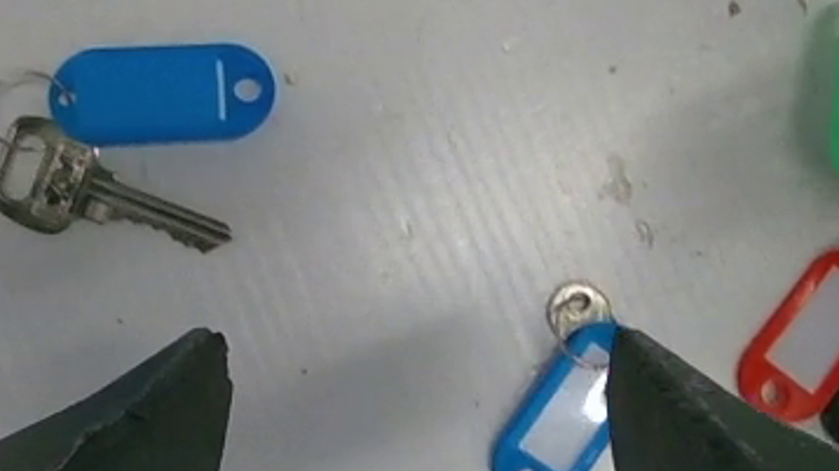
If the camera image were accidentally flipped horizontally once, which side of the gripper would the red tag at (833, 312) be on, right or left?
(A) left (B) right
(A) left
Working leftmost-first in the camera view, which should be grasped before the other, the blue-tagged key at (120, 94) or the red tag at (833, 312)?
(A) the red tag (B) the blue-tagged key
(B) the blue-tagged key
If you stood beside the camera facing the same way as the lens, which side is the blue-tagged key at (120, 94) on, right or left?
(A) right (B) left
(B) left
